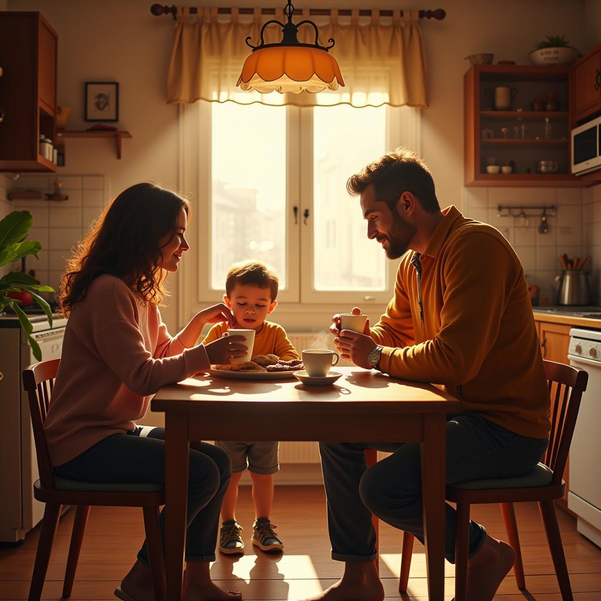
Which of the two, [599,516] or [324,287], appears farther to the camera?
[324,287]

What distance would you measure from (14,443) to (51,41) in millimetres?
2054

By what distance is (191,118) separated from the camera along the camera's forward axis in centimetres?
370

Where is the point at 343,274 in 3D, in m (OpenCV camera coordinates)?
(0.24, -0.15, 3.81)

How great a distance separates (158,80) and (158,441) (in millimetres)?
2522

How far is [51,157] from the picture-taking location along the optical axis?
3.41 m

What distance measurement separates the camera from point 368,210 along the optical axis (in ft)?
6.78

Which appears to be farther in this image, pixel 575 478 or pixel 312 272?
pixel 312 272

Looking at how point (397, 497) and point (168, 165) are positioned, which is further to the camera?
point (168, 165)

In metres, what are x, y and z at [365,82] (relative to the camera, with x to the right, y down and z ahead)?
(0.35, -1.18, 3.62)

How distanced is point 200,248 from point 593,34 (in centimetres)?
246

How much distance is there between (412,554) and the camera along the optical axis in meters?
2.62

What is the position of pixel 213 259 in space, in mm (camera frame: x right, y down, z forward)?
(-489, -232, 3768)

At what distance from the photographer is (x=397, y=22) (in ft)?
12.0

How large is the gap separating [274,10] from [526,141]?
154 cm

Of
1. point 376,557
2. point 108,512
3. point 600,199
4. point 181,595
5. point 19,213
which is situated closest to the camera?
point 181,595

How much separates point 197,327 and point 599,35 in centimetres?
285

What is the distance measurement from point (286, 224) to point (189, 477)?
86.2 inches

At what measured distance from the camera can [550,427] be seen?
1.85m

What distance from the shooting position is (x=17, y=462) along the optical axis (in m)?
2.60

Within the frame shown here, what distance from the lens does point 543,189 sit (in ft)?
12.5

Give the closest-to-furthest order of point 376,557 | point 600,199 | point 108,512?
point 376,557 < point 108,512 < point 600,199

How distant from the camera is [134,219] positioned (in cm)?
190
